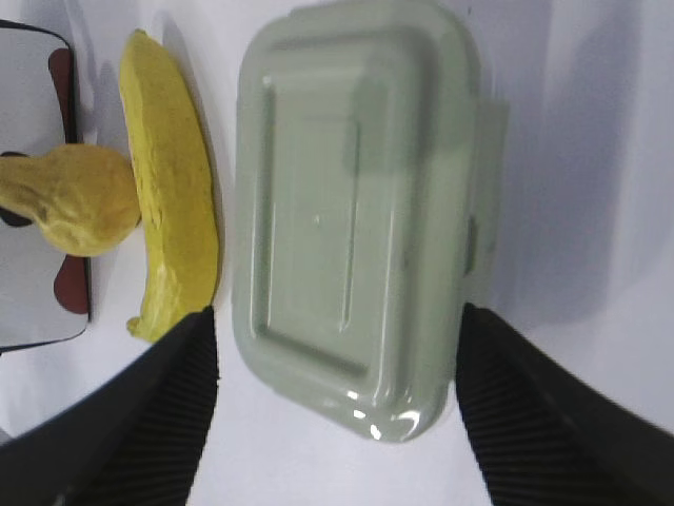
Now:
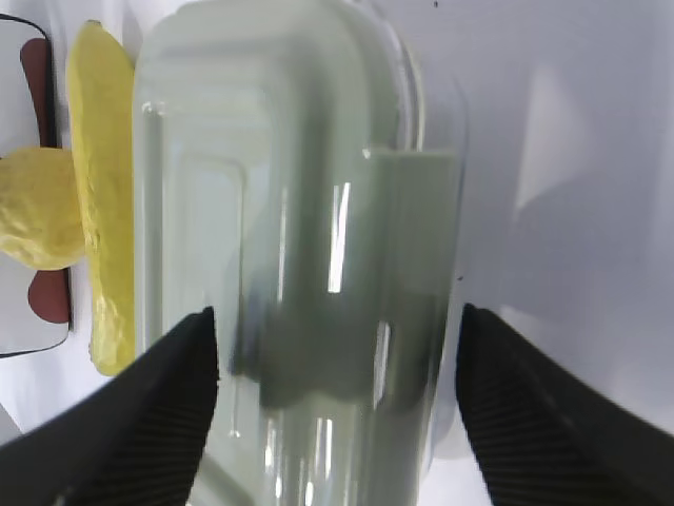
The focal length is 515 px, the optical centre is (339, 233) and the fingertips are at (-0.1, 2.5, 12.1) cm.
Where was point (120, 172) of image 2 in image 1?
[177, 158]
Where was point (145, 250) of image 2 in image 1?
[259, 195]
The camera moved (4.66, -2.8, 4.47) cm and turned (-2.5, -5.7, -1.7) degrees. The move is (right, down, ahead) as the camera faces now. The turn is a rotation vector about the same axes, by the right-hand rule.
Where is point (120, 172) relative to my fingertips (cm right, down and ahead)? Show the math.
Same point in image 1: (177, 158)
Lens distortion: small
With the camera's turn undone = (177, 158) rotated by (2.5, 5.7, 1.7) degrees = (233, 133)
Disparity in x = 233 - 120 = 113 px
Pixels from centre = 233 - 339 = -106 px
Depth = (focal length * move right - pixels from centre * move ahead) / disparity = (515 * 4.66 - (-106) * 4.47) / 113 = (2399.9 - (-473.82)) / 113 = 2873.72 / 113 = 25.4 cm
Right of the camera = (x - centre x) * depth / focal length = (120 - 339) * 25.4 / 515 = -10.8 cm
Down from the camera = (y - centre y) * depth / focal length = (172 - 233) * 25.4 / 515 = -3.0 cm
Offset = (right, down, depth) - fingertips = (-10.8, -3.0, 25.4) - (-0.1, 2.5, 12.1) = (-10.7, -5.5, 13.3) cm
Is that point where the fingertips would close? no
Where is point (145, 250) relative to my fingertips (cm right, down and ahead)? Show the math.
Same point in image 1: (259, 195)
Lens distortion: small
With the camera's turn undone = (259, 195) rotated by (2.5, 5.7, 1.7) degrees = (312, 171)
Disparity in x = 312 - 145 = 167 px
Pixels from centre = 312 - 339 = -27 px
Depth = (focal length * move right - pixels from centre * move ahead) / disparity = (515 * 4.66 - (-27) * 4.47) / 167 = (2399.9 - (-120.69)) / 167 = 2520.59 / 167 = 15.1 cm
Right of the camera = (x - centre x) * depth / focal length = (145 - 339) * 15.1 / 515 = -5.7 cm
Down from the camera = (y - centre y) * depth / focal length = (250 - 233) * 15.1 / 515 = 0.5 cm
Offset = (right, down, depth) - fingertips = (-5.7, 0.5, 15.1) - (-0.1, 2.5, 12.1) = (-5.6, -2.0, 3.0) cm
Is that point where the fingertips would close? no
